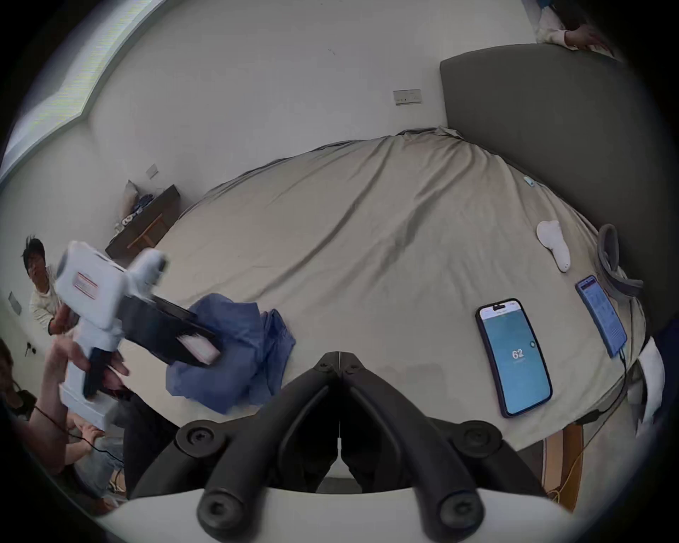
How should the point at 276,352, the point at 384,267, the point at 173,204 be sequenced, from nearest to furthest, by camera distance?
the point at 276,352 → the point at 384,267 → the point at 173,204

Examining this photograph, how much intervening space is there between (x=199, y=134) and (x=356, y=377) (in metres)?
1.81

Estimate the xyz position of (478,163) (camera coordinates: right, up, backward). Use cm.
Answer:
(51.9, 40.7, -56.3)

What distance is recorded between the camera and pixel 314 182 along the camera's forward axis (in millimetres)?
733

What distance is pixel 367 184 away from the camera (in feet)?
1.95

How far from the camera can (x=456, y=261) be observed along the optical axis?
12.44 inches

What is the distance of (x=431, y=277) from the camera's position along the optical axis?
0.31 metres

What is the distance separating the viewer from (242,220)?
2.194ft

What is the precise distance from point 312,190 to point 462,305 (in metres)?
0.60

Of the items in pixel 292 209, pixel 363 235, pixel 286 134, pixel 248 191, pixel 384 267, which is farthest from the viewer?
pixel 286 134

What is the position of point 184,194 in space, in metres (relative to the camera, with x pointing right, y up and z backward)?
(-1.433, 0.717, -1.416)

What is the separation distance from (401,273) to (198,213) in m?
1.23

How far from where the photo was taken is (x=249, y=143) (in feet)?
3.81

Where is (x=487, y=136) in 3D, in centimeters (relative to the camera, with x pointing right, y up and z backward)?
(68.2, 62.1, -61.8)

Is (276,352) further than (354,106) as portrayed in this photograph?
No

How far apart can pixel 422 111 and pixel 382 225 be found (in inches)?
46.03

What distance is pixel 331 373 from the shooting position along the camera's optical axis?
0.271ft

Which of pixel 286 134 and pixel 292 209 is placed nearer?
pixel 292 209

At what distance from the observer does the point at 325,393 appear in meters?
0.07

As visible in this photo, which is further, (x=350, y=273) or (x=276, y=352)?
(x=350, y=273)

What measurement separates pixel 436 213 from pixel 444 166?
313 millimetres

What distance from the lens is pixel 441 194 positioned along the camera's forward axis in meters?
0.46

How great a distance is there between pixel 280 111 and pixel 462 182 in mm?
1202
